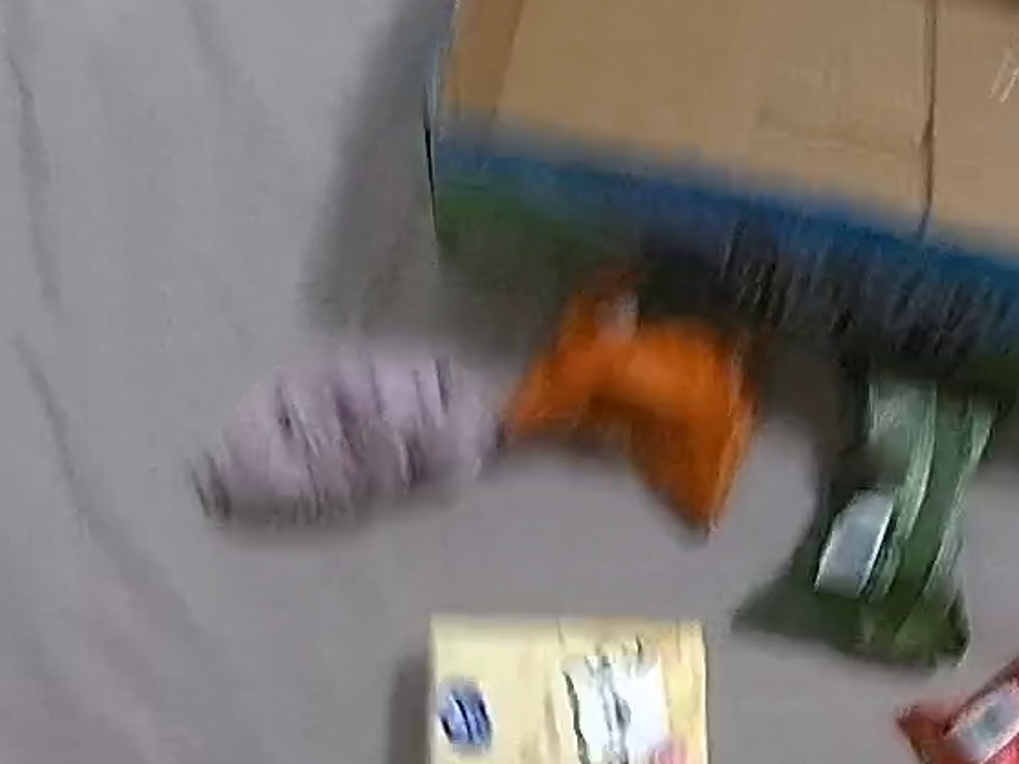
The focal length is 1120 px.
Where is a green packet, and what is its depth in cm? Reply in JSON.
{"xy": [884, 523], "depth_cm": 36.5}
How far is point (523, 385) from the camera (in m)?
0.371
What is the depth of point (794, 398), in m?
0.379
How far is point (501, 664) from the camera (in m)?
0.338
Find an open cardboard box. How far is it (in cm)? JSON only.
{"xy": [843, 87], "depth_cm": 40.3}
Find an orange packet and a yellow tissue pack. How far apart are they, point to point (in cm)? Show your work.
Orange packet: pixel (646, 398), depth ≈ 36.2 cm
Yellow tissue pack: pixel (565, 717), depth ≈ 33.5 cm
Difference in the image plane ≈ 10.3 cm
Depth difference = 36.2 − 33.5 = 2.7 cm
Total distance = √(difference in the image plane² + depth difference²) = √(10.3² + 2.7²) = 10.6 cm
